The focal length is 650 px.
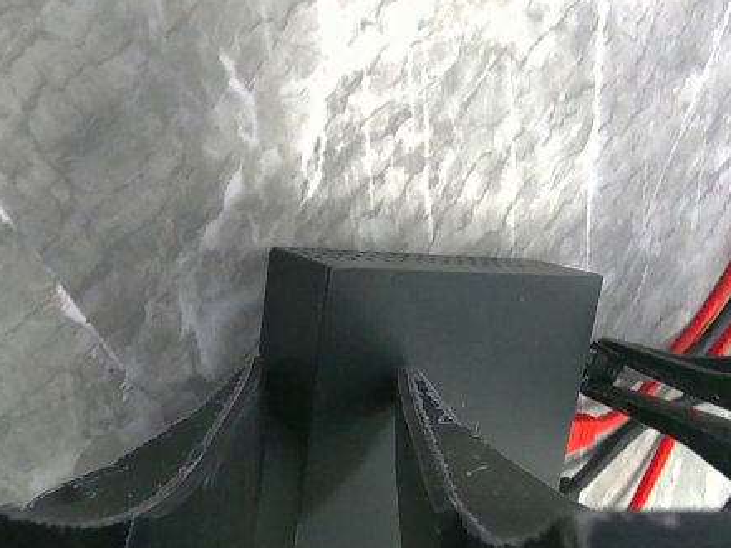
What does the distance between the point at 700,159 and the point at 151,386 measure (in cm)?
22.9

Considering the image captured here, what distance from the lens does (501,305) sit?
0.551 ft

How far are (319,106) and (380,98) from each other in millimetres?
18

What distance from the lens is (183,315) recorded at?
0.141 m

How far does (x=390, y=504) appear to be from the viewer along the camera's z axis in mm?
160

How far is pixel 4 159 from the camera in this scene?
114mm

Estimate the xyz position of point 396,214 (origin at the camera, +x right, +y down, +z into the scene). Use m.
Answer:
(0.008, -0.015, 0.171)

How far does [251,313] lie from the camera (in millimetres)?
151

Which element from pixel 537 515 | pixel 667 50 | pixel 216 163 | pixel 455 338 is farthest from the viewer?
pixel 667 50

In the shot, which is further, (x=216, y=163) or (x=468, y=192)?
(x=468, y=192)

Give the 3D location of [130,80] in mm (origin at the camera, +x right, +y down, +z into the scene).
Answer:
(-45, -37, 125)

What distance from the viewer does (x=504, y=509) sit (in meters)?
0.071

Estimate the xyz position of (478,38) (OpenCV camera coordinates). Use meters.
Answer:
(0.030, -0.063, 0.177)

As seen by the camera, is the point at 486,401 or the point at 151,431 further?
the point at 486,401

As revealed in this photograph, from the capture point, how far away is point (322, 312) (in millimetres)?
133

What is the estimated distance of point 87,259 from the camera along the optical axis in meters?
0.126

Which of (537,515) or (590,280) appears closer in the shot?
(537,515)

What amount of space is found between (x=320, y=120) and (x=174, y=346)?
0.061 m

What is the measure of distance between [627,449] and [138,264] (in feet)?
0.749

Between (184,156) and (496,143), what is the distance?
0.307 ft

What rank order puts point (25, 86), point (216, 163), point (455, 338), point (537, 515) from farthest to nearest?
point (455, 338), point (216, 163), point (25, 86), point (537, 515)

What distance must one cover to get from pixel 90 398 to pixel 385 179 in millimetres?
87

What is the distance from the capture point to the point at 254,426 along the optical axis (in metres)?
0.124
